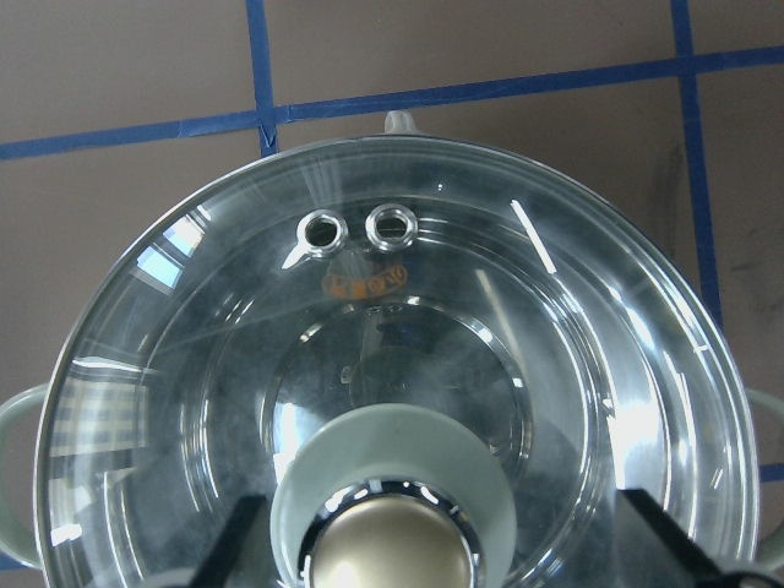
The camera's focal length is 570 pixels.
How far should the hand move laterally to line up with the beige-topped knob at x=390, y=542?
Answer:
1.3 cm left to line up with the beige-topped knob at x=390, y=542.
